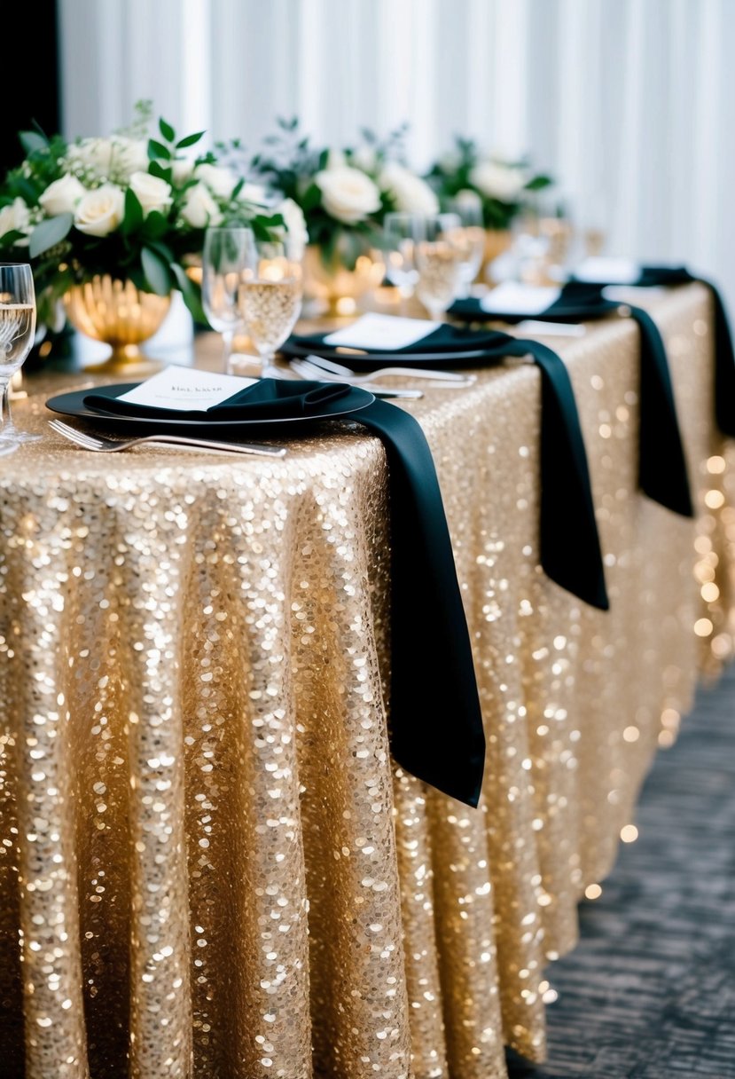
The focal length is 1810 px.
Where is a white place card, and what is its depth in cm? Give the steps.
Pixel: (185, 389)
Edges: (121, 394), (256, 380)
Span in pixels = sqrt((256 - 121)^2 + (394 - 380)^2) = 136 px
Actual span: about 12.4 cm
Distance from the camera = focal length * actual span / span in pixels = 1810 * 12.4 / 136 = 165.0 cm
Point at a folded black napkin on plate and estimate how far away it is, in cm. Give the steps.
Pixel: (414, 586)
Edges: (291, 382), (479, 797)
Span in pixels = sqrt((479 - 291)^2 + (797 - 382)^2) = 456 px
Actual span: about 40.1 cm
Distance from the camera = focal length * actual span / span in pixels = 1810 * 40.1 / 456 = 159.2 cm
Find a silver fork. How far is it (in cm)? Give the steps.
Pixel: (169, 439)
Edges: (49, 424), (285, 452)
Span in pixels = sqrt((285 - 49)^2 + (452 - 424)^2) = 238 px
Actual span: about 20.1 cm
Distance from the camera = focal length * actual span / span in pixels = 1810 * 20.1 / 238 = 152.9 cm
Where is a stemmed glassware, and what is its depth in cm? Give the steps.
Pixel: (224, 281)
Edges: (223, 369), (225, 228)
Span in pixels = sqrt((225 - 223)^2 + (369 - 228)^2) = 141 px
Actual span: about 14.1 cm
Distance from the camera = focal length * actual span / span in pixels = 1810 * 14.1 / 141 = 181.0 cm
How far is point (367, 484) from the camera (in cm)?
156.4
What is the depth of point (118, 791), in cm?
152.8
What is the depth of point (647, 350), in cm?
239.6
